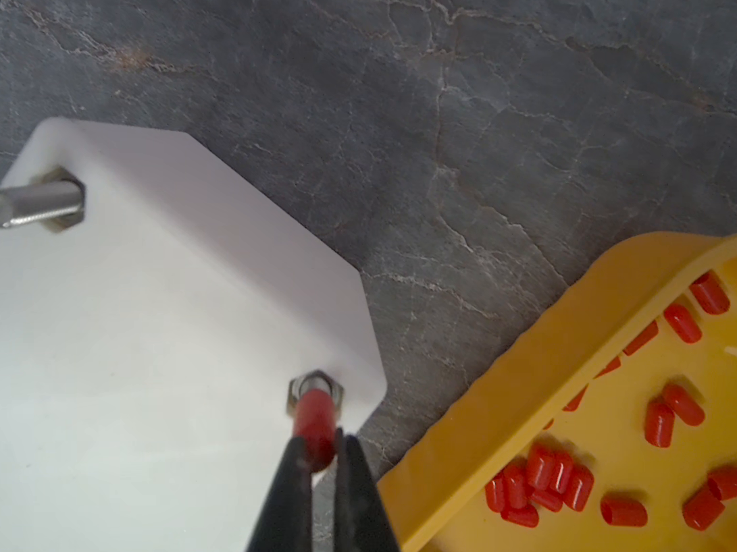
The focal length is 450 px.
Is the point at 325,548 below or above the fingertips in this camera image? below
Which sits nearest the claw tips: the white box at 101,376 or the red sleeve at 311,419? red sleeve
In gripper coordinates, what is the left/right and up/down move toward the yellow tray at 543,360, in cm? 9.2 right / 4.9 down
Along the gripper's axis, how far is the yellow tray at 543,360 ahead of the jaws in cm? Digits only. 8.1
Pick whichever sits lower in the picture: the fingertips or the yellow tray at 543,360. the fingertips
